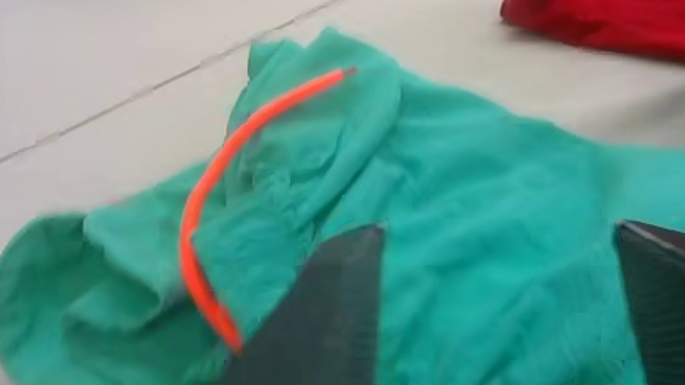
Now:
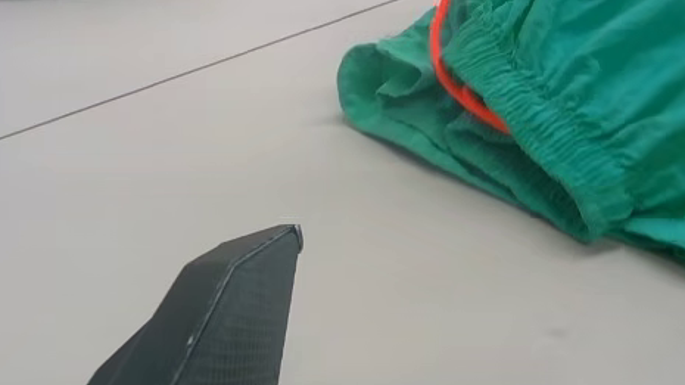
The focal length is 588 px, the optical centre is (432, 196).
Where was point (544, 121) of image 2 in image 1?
moved
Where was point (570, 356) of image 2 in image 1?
hidden
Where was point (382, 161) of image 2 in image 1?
hidden
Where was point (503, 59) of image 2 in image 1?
moved
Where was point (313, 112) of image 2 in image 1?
hidden
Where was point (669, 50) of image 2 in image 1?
moved
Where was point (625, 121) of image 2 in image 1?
moved
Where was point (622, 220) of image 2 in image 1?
moved
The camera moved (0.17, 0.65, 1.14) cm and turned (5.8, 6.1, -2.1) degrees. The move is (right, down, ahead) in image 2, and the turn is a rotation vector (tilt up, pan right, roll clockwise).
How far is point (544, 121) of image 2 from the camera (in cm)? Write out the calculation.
In image 1: it moved, so can't triangulate
Depth ≈ 24.5 cm
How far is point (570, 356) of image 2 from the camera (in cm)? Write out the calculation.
In image 1: hidden, so can't triangulate
Depth ≈ 19.0 cm
